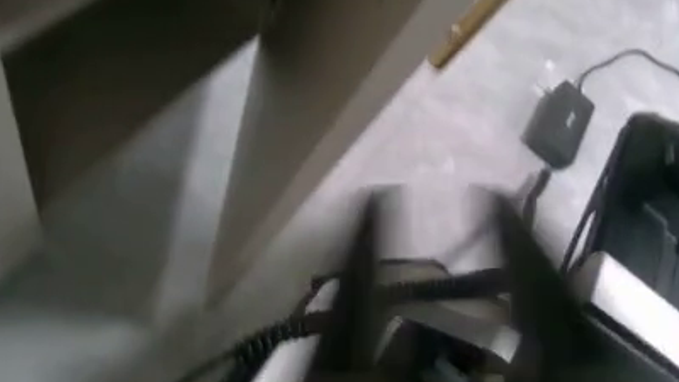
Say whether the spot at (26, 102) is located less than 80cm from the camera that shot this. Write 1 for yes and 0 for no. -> 1
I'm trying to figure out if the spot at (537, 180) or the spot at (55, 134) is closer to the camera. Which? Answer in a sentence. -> When the spot at (537, 180) and the spot at (55, 134) are compared by distance to the camera, the closer is the spot at (55, 134).
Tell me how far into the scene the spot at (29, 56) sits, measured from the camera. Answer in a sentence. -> Measured from the camera, the spot at (29, 56) is 62.6cm away.
